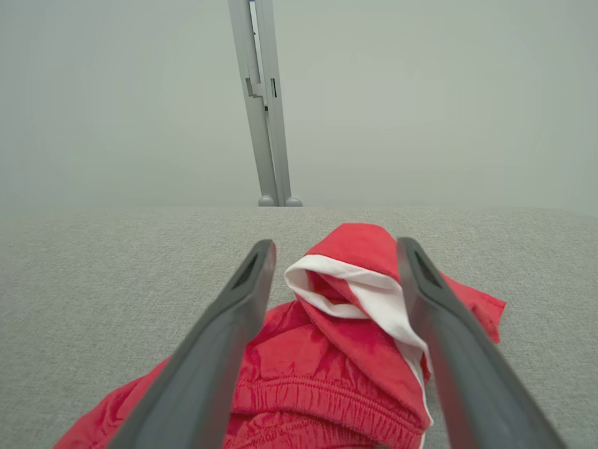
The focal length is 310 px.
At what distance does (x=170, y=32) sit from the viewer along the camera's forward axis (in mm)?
607

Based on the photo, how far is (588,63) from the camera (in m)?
0.49

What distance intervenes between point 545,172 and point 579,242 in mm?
379

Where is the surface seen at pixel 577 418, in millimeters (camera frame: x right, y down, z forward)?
(165, 115, 163)

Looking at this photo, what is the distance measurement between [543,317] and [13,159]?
112.4cm

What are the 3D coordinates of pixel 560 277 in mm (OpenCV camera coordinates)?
(244, 49, 264)

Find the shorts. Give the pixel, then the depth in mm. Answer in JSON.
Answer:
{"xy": [331, 362], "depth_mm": 171}

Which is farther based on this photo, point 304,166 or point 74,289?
point 304,166

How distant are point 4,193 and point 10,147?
0.16 metres

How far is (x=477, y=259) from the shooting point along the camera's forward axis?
296mm

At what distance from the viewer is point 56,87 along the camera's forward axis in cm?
70.5

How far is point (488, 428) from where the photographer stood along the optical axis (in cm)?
5.1

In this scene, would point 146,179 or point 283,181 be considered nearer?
point 283,181

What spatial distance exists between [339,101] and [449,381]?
24.09 inches

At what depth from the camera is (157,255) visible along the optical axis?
34.3 cm

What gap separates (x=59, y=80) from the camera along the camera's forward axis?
696 mm

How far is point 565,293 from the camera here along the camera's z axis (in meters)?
0.25

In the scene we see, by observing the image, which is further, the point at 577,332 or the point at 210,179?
the point at 210,179
